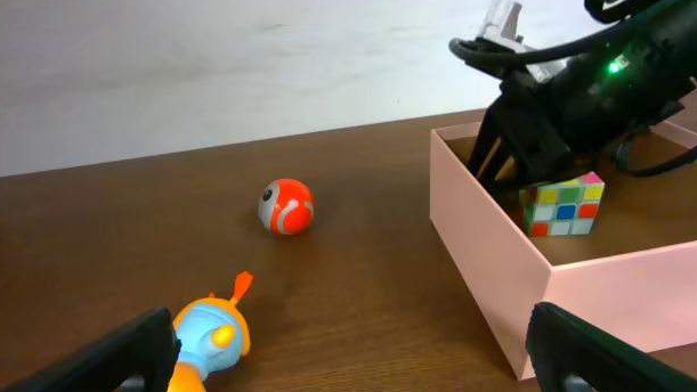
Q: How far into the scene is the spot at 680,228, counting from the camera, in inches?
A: 12
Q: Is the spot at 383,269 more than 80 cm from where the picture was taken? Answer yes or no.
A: No.
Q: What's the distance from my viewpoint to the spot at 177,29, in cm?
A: 53
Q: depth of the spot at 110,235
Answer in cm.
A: 45
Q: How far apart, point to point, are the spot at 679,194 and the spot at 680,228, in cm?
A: 3
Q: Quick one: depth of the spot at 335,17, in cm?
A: 54
